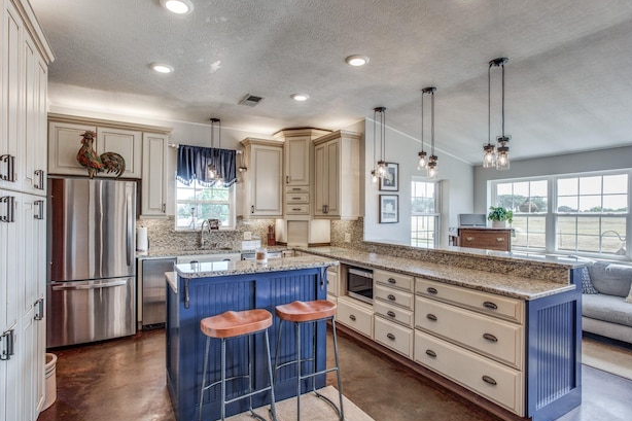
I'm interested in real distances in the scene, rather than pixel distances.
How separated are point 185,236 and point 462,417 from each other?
3.77 meters

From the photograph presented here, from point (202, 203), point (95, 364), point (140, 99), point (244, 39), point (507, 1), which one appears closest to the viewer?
point (507, 1)

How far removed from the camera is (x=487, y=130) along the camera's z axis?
4.29 meters

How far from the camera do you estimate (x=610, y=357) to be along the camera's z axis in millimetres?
3205

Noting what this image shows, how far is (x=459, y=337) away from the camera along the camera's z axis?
255 cm

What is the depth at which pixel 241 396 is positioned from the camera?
217 cm

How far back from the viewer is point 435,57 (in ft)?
9.00

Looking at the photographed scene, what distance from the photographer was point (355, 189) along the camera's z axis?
459cm

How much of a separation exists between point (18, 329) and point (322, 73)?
2.79 metres

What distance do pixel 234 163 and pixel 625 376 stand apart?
4737mm

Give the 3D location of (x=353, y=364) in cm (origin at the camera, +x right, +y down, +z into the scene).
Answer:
(34, 141, 314)

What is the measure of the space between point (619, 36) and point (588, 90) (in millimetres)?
798

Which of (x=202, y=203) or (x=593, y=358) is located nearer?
(x=593, y=358)

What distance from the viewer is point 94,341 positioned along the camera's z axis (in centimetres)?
358

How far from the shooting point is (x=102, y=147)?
388cm

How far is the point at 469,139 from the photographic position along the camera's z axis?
4690 mm

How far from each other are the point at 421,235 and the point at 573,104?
2521 mm

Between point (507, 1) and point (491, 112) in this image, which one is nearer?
point (507, 1)

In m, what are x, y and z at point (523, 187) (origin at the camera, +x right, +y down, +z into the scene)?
(3.20, -0.35, 5.32)

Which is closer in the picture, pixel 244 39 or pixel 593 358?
pixel 244 39

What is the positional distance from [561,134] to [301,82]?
3164 mm

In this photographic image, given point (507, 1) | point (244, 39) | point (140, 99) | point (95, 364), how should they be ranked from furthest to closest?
1. point (140, 99)
2. point (95, 364)
3. point (244, 39)
4. point (507, 1)

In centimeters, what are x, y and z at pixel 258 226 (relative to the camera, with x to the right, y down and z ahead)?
(-86, 25, 518)
